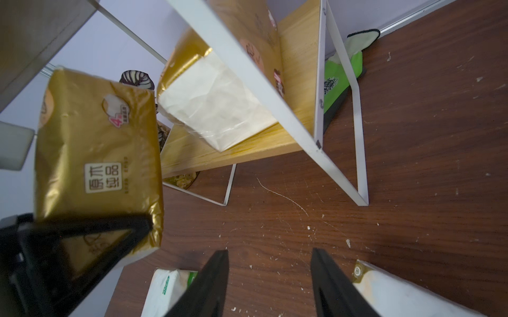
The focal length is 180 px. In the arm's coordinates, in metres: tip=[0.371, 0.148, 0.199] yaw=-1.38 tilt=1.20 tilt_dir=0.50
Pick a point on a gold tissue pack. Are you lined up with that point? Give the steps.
Gold tissue pack: pixel (96, 150)
Spot straight below the gripper: (355, 282)
Error right in the image ~ -0.115 m
Error up in the image ~ 0.074 m
Image right, in the arm's axes = (cos(yaw), sin(yaw)) = (cos(-1.38), sin(-1.38)) = (0.190, -0.982)
Image up, in the arm's axes = (-sin(yaw), cos(yaw)) = (0.982, 0.190)
Move = error right * image right + error up * image up = -0.115 * (0.190, -0.982) + 0.074 * (0.982, 0.190) = (0.051, 0.127) m
Target = tip + move = (0.371, 0.148) + (0.051, 0.127) = (0.422, 0.275) m
Length of the move = sqrt(0.051**2 + 0.127**2) = 0.137 m
Lined up (within 0.02 m)? 0.137 >= 0.02, so no
